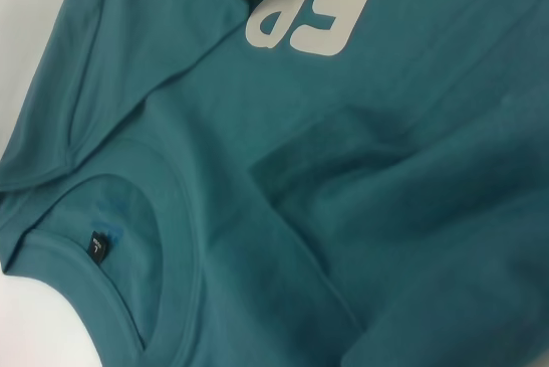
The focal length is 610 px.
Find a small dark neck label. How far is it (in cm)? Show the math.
Location: (99, 243)
Endpoints: (94, 259), (102, 235)
Span in pixels = √((102 - 94)² + (259 - 235)²) = 25 px
Actual span ≈ 1.5 cm
Depth = focal length × actual span / span in pixels = 610 × 1.5 / 25 = 36.6 cm
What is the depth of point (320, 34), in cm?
29.6
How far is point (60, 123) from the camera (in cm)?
41.4
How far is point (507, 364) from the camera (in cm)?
20.5
